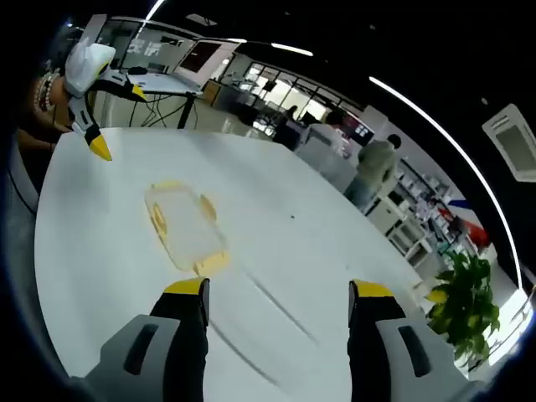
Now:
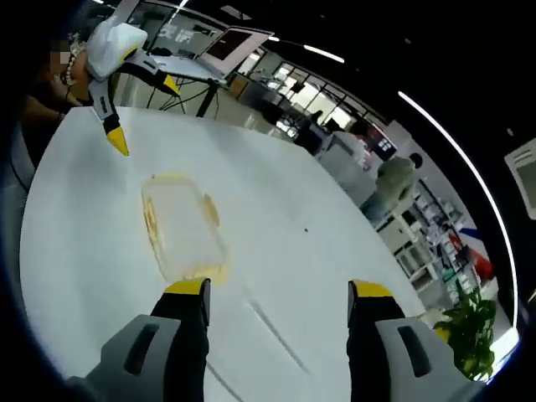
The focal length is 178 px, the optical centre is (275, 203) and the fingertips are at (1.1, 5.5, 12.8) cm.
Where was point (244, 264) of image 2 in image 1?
[243, 249]
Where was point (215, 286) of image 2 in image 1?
[220, 271]
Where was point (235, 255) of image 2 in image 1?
[234, 243]
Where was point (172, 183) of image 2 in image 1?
[172, 190]
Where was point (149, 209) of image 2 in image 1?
[156, 213]
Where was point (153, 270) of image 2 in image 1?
[166, 261]
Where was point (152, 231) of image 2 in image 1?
[161, 230]
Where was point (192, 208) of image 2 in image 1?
[191, 208]
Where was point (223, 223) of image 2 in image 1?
[219, 217]
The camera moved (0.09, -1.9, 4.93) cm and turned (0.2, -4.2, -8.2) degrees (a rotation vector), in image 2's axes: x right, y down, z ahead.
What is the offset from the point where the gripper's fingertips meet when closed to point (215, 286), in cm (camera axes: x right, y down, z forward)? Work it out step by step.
Same point in image 1: (220, 271)
Lens distortion: too large to triangulate
Depth ~ 21.2 cm
Right of the camera ~ -8.0 cm
Down from the camera ~ 11.1 cm
From the fingertips = (right, down, depth) - fingertips = (-8.0, 11.1, 21.2) - (1.1, 5.5, 12.8) = (-9.1, 5.6, 8.4) cm
Between the fingers? no
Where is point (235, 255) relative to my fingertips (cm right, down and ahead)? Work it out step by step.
Same point in image 1: (234, 243)
Lens distortion: too large to triangulate
Depth ~ 26.8 cm
Right of the camera ~ -6.2 cm
Down from the camera ~ 8.2 cm
From the fingertips = (right, down, depth) - fingertips = (-6.2, 8.2, 26.8) - (1.1, 5.5, 12.8) = (-7.3, 2.7, 14.0) cm
Between the fingers? no
